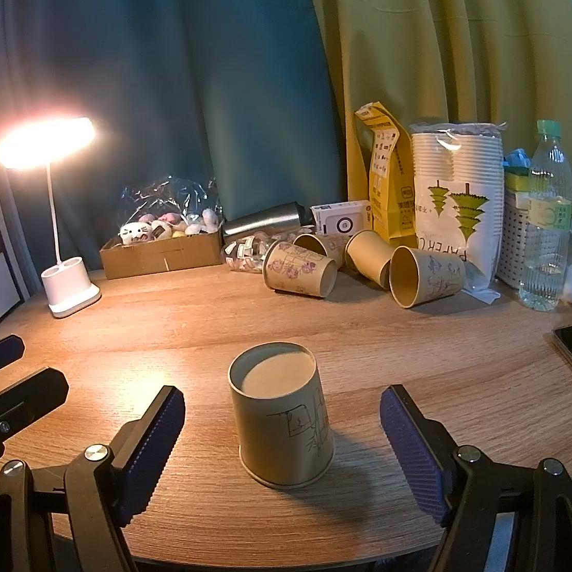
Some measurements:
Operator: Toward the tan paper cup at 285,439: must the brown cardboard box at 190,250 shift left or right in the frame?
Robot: right
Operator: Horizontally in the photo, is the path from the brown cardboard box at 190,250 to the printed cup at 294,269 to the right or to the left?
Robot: right
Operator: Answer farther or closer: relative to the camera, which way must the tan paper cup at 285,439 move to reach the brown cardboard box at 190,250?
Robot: farther
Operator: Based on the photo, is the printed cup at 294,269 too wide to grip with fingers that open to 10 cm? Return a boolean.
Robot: false
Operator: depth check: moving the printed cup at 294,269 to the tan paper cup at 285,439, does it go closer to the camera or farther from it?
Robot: closer
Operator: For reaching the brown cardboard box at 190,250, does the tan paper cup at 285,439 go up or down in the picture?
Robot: up
